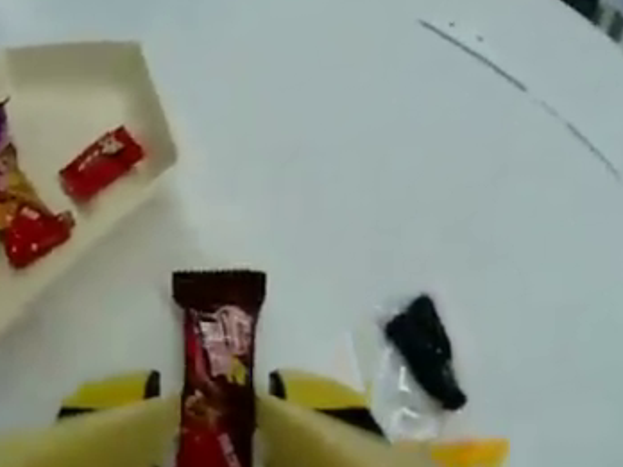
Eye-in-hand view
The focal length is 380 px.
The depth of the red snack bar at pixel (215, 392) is 10.3 cm.
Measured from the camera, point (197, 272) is 12.0 cm away.
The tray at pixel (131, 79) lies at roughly 19.3 cm from the camera.
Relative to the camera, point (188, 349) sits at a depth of 10.8 cm.
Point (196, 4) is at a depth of 29.6 cm.
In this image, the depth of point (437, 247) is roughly 18.5 cm.
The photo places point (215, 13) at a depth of 28.7 cm.
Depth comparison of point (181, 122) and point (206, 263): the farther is point (181, 122).
